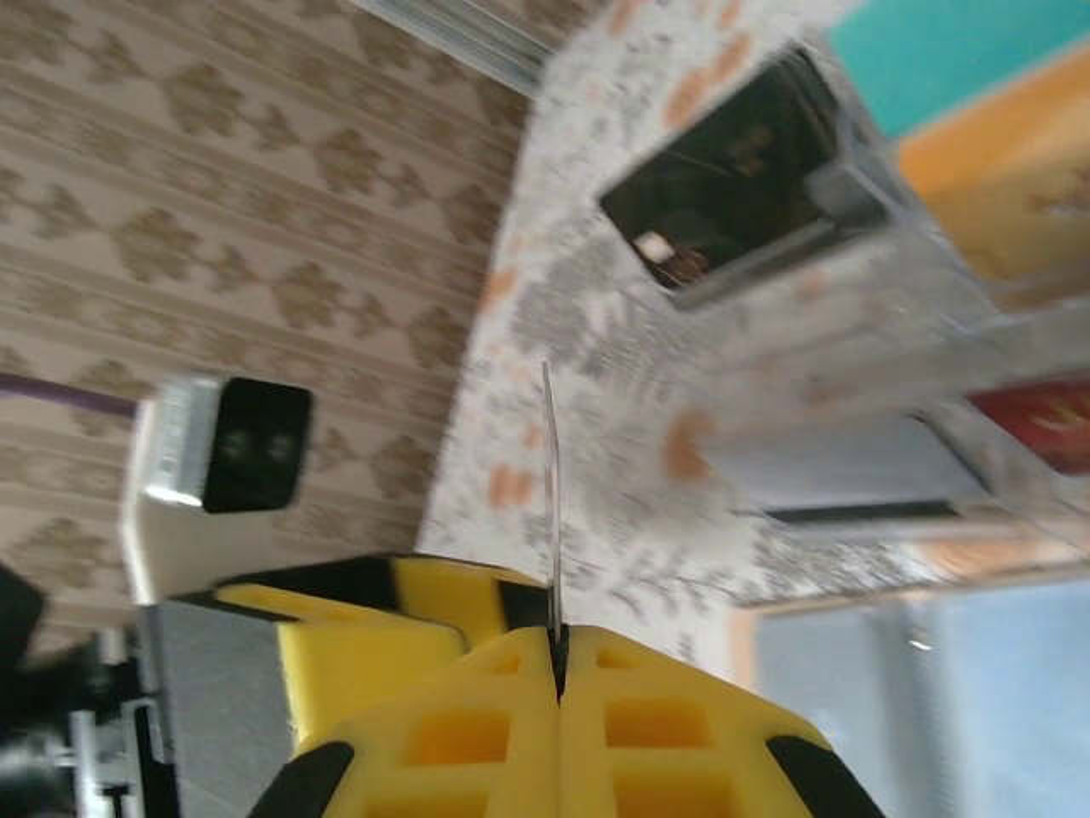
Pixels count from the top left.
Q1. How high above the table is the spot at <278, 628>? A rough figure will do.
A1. about 19 centimetres

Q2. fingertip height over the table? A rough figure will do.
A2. about 17 centimetres

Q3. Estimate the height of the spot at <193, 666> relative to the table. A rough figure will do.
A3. about 21 centimetres

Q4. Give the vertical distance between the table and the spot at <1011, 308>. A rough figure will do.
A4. about 5 centimetres

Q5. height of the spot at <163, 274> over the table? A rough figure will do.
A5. about 28 centimetres

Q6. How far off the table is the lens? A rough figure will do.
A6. about 22 centimetres

